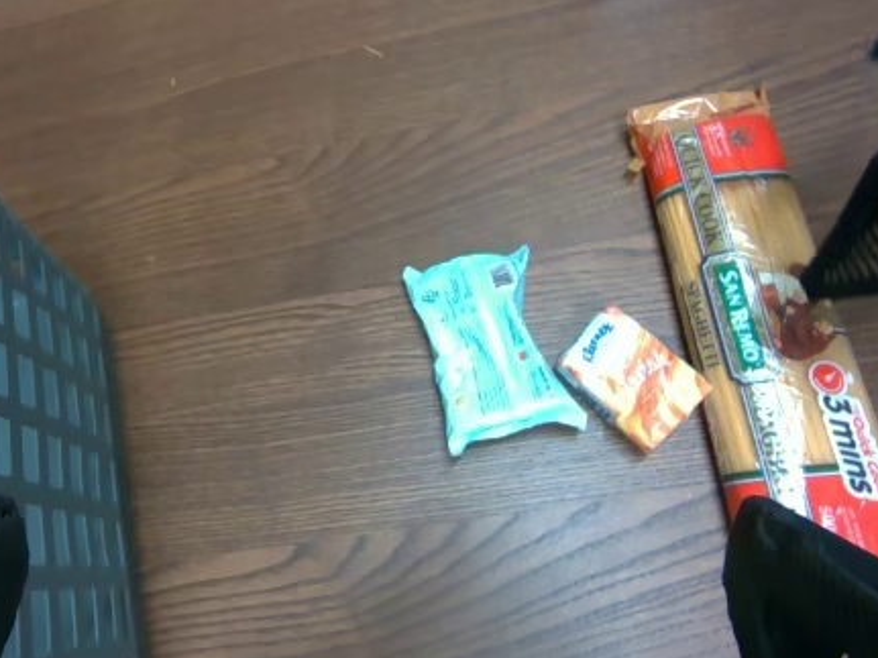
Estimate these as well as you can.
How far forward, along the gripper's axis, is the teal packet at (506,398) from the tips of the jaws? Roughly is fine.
About 25 cm
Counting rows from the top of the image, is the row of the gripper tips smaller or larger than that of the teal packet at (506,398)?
Larger
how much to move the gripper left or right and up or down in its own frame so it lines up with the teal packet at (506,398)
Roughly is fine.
8 cm to the right, 15 cm down
